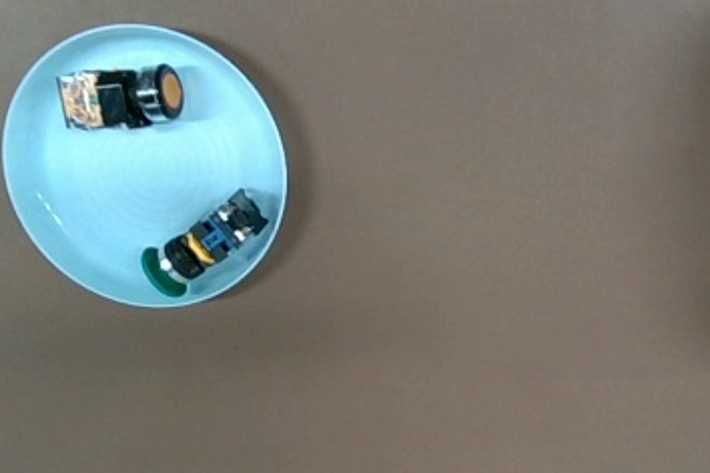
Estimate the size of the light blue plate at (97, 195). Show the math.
Real size ≈ 18.2 cm
Opposite edges: (144, 25), (144, 305)
Size in pixels = 305 - 25 = 280 px
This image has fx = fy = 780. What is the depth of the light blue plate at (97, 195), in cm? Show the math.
Depth = focal length * real size / size in pixels = 780 * 18.2 / 280 = 50.7 cm
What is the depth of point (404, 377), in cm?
54.9
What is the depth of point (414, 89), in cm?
49.8
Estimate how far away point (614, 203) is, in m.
0.51
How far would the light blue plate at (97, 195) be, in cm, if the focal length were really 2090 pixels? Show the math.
Depth = focal length * real size / size in pixels = 2090 * 18.2 / 280 = 135.8 cm
